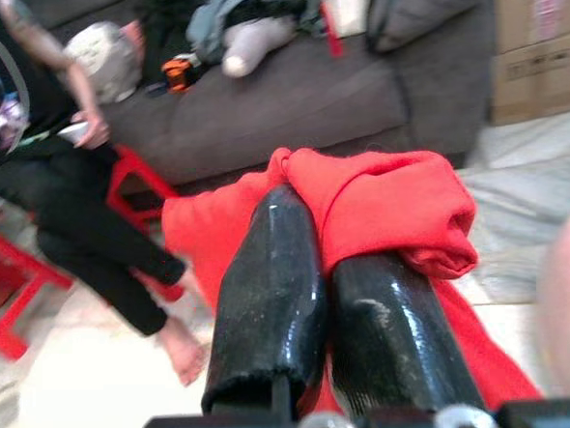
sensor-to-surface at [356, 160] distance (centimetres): 7
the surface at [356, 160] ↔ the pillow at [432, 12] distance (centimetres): 89
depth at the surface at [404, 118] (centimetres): 98
